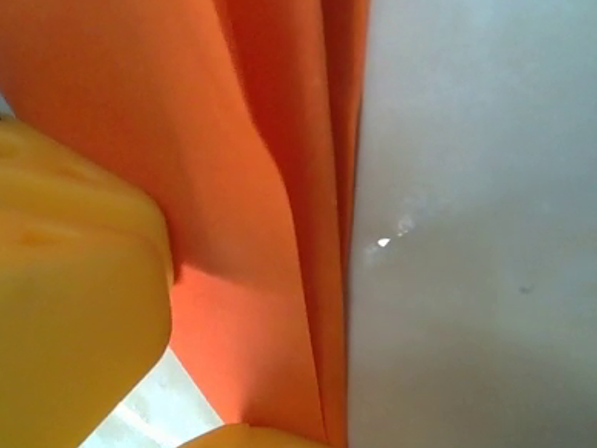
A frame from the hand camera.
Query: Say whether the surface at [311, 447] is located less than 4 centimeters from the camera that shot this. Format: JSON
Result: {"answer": false}
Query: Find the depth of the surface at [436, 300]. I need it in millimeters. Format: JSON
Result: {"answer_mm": 61}
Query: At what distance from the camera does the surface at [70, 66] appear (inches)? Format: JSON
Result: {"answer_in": 3.2}
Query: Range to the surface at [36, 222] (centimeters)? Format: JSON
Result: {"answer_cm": 6.8}
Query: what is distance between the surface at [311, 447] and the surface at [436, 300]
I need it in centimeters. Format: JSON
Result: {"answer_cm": 3.2}
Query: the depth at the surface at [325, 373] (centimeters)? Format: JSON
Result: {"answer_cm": 7.5}
